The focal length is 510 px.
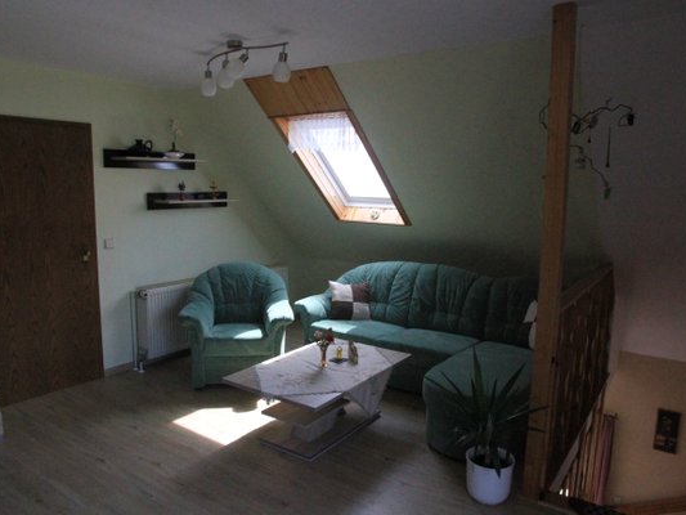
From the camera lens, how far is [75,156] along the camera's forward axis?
3.87 metres

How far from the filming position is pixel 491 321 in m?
4.17

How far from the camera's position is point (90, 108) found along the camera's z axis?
3.94 meters

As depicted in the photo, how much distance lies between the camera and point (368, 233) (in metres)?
5.13

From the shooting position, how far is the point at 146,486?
9.08 ft

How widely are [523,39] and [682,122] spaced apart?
988mm

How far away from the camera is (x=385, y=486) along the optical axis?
9.27 ft

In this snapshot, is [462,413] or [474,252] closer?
[462,413]

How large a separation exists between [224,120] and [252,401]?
99.4 inches

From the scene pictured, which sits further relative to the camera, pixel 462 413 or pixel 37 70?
pixel 37 70

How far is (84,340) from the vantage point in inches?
161

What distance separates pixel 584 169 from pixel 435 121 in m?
1.05

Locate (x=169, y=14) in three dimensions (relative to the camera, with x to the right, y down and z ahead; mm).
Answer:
(-835, -1165, 2432)

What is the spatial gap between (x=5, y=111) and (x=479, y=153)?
3345 mm

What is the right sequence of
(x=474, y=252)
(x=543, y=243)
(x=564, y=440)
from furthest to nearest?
(x=474, y=252) → (x=564, y=440) → (x=543, y=243)

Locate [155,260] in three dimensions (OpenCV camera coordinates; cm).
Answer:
(-169, 3, 454)

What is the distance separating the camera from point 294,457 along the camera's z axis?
308 centimetres

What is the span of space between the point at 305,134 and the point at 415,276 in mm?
1598

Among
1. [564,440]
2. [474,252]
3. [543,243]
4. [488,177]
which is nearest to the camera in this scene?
[543,243]

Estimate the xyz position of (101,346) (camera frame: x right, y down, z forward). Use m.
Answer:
(-2.01, 0.74, 4.20)

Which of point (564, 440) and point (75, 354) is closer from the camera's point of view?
point (564, 440)

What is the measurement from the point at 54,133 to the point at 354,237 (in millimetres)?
2828

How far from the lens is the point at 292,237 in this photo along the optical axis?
19.3ft
